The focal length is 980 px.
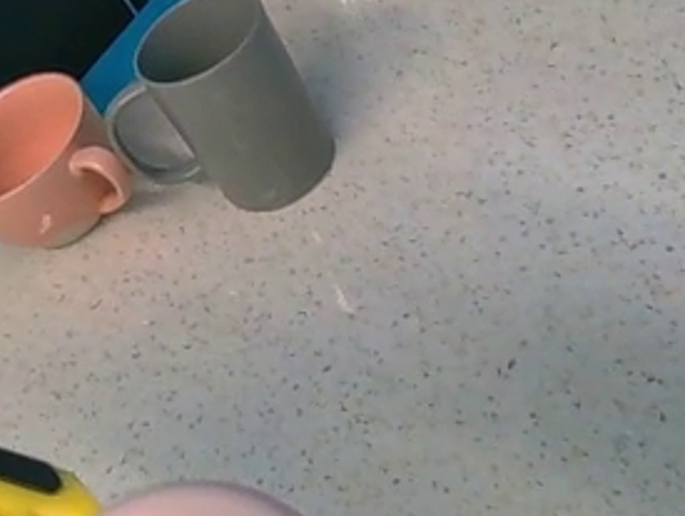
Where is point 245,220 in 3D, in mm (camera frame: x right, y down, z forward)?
(-61, -23, 603)

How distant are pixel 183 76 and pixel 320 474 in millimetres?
244

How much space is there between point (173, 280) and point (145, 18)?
32.3 cm

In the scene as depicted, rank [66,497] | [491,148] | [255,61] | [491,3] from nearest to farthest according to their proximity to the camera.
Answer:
[66,497] < [255,61] < [491,148] < [491,3]

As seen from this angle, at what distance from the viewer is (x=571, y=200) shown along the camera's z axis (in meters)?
0.52

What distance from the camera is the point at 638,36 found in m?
0.57

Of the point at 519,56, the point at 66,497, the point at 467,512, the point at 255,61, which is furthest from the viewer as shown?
the point at 519,56

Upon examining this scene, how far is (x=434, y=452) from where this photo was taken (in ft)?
1.51

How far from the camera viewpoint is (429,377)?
1.593ft

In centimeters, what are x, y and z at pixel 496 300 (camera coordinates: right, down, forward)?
(7.5, 2.1, 49.9)

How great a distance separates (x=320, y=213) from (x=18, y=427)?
0.22 meters

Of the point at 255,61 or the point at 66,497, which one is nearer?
the point at 66,497

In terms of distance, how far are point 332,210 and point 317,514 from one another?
0.19 m

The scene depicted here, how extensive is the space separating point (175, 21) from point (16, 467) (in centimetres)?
42.9

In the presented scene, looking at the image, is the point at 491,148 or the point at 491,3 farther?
the point at 491,3

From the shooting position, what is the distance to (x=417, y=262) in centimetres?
53.2

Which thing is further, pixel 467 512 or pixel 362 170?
pixel 362 170

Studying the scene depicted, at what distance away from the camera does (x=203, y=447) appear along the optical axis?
509 millimetres

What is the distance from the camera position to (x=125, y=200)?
610mm

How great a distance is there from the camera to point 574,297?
48.4 centimetres

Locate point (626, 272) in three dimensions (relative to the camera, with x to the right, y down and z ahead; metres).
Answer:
(0.133, 0.007, 0.482)

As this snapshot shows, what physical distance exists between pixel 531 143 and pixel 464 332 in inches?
4.91

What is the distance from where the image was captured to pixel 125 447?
0.53 metres
